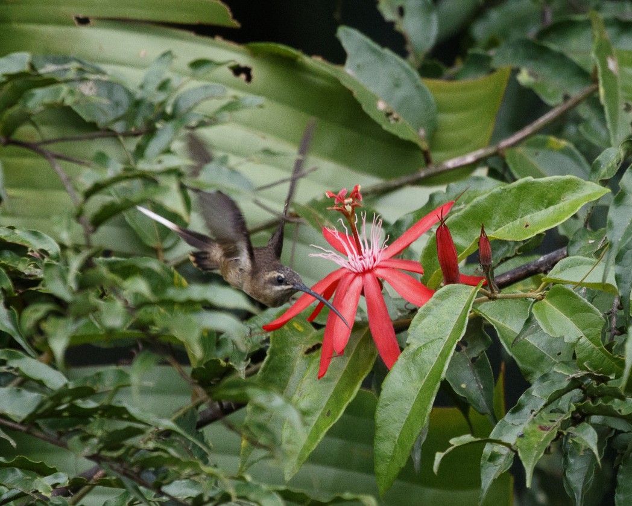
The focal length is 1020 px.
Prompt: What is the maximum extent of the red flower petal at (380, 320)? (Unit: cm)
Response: Best guess, 5 centimeters.

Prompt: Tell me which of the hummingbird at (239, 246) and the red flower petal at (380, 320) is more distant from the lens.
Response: The farther one is the hummingbird.

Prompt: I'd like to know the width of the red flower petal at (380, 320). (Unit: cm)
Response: Close to 1 centimeter.

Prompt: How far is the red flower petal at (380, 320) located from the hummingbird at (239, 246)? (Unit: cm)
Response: They're about 12 centimeters apart.

